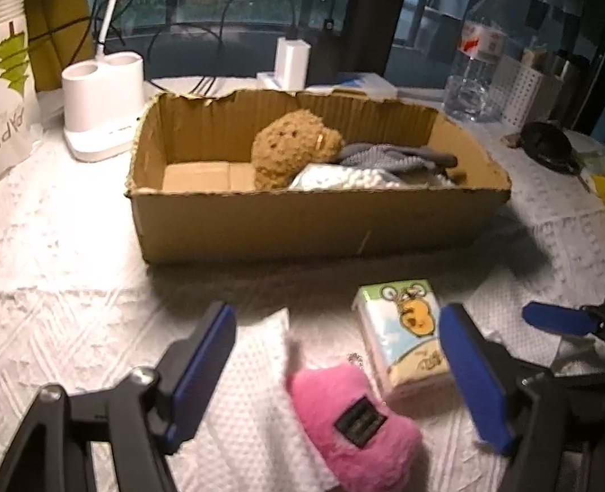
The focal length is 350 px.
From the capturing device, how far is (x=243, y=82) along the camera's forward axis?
1.395ft

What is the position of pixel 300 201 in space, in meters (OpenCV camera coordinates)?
(-0.001, -0.023, 0.183)

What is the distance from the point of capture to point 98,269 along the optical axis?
0.657 feet

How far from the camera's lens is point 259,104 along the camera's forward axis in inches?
10.41

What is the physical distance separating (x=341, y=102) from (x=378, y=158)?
5.9 cm

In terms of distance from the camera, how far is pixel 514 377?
0.236ft

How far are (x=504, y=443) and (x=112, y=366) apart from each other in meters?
0.181

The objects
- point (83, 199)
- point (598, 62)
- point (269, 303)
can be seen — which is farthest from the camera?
point (598, 62)

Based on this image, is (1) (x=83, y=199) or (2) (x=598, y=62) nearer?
(1) (x=83, y=199)

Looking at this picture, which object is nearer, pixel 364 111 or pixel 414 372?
pixel 414 372

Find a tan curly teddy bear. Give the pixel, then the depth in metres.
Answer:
[291,146], 0.254 metres

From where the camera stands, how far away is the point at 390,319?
17.9 centimetres

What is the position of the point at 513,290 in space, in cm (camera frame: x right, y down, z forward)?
(15.9, 3.7, 22.8)

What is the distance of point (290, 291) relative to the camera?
0.215m

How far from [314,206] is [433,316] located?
9.1 centimetres

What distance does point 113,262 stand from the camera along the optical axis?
20.7 centimetres

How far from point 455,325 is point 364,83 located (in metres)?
0.420

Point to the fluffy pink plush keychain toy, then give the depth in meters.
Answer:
(357, 426), 0.132 meters

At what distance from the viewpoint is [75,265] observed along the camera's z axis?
0.197m

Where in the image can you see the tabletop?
(26,308)
